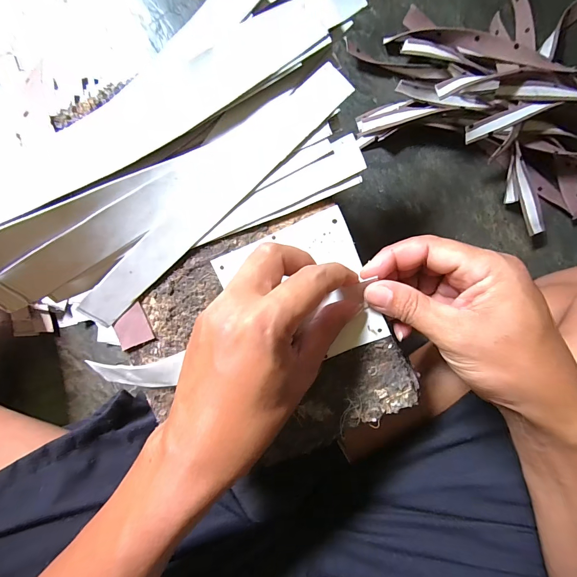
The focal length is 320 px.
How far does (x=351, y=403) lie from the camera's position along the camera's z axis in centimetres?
23.9

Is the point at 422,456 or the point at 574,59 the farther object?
the point at 574,59

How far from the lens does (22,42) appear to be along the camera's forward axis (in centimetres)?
38.7

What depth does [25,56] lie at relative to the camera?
0.39 meters

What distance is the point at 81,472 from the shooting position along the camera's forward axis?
29.2cm

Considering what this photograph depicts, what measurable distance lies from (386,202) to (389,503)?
32.6 centimetres

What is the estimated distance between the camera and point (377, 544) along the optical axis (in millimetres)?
289

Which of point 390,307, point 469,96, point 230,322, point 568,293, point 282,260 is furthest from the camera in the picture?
point 469,96

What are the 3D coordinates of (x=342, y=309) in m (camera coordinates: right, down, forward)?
(0.036, 0.014, 0.213)

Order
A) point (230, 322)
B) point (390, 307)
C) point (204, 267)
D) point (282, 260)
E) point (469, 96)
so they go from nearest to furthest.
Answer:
1. point (230, 322)
2. point (282, 260)
3. point (390, 307)
4. point (204, 267)
5. point (469, 96)

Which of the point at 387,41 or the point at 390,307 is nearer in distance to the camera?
the point at 390,307

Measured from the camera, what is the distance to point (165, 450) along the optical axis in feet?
0.57

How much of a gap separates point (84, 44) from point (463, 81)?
1.429 feet

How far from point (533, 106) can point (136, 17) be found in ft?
1.53

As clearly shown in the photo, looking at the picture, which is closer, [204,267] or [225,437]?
[225,437]

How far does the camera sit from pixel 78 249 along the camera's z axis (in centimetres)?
21.1

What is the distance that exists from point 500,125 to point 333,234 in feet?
0.79

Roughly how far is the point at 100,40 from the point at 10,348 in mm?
420

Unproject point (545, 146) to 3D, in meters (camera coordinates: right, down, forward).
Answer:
(0.283, -0.157, 0.348)

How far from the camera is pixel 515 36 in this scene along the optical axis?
1.197ft

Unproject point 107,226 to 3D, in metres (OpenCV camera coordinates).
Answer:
(-0.122, -0.042, 0.214)

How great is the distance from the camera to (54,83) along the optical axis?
1.240 ft

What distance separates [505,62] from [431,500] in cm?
45.2
